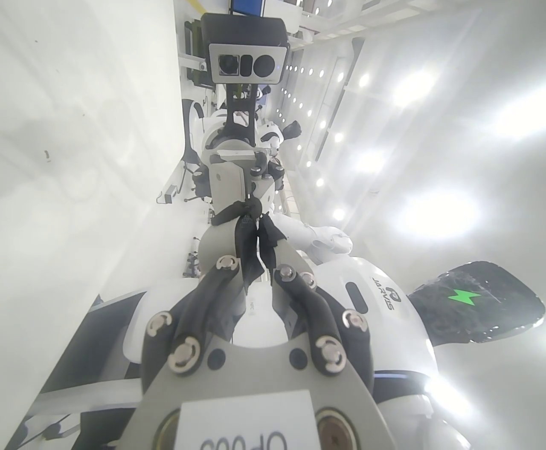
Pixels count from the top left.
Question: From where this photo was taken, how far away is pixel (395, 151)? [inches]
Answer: 156.5

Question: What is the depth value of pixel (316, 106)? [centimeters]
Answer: 587.1

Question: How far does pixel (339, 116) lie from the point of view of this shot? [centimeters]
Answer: 524.2

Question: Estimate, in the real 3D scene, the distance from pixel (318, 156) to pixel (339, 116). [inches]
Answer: 47.1

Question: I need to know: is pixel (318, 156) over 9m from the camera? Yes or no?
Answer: no

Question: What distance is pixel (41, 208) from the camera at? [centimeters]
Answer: 20.2

